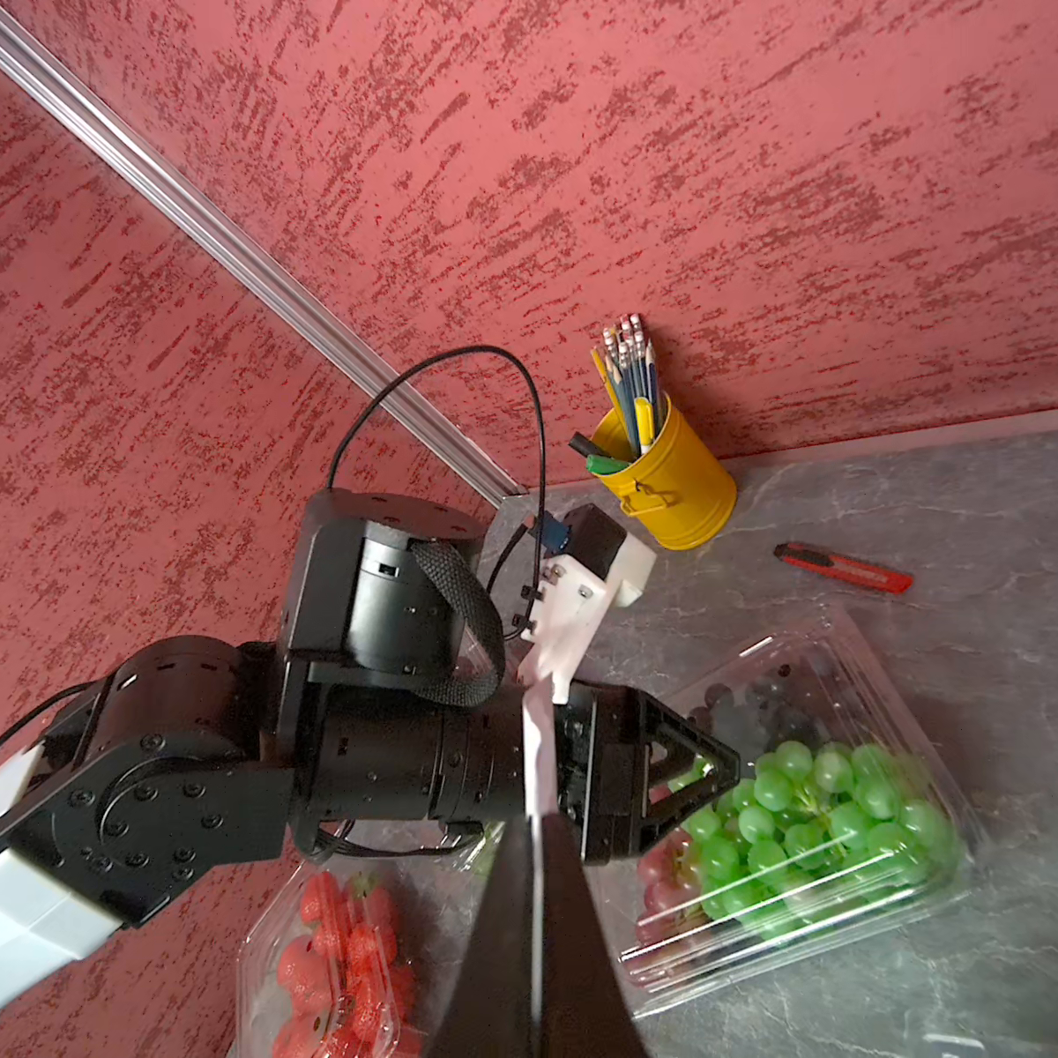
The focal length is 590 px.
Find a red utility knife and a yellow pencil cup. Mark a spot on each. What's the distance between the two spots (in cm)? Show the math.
Red utility knife: at (802, 556), depth ≈ 46.3 cm
Yellow pencil cup: at (673, 490), depth ≈ 51.9 cm
Gap in the image plane ≈ 10.1 cm
Depth gap = 51.9 - 46.3 = 5.6 cm
Straight-line distance = √(gap in the image plane² + depth gap²) = √(10.1² + 5.6²) = 11.5 cm
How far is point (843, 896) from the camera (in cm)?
27.6
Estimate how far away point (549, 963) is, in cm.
6.8
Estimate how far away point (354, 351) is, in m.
0.755
